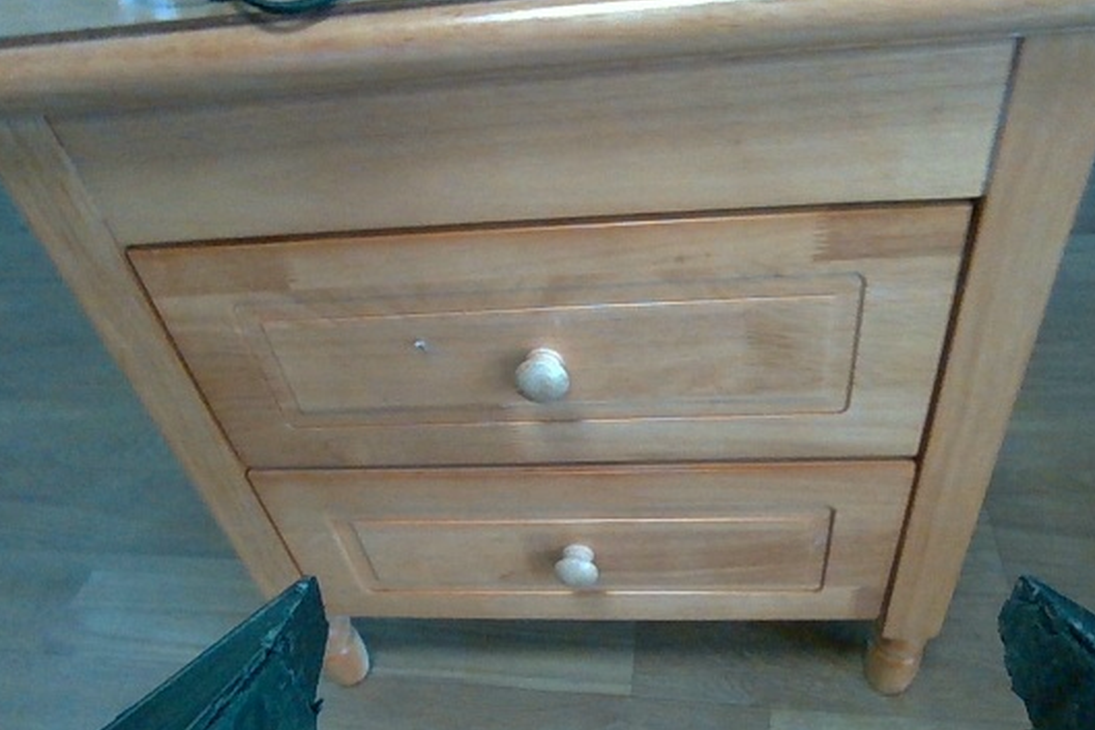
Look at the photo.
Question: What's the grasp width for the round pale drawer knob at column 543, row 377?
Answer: approximately 0.9 in

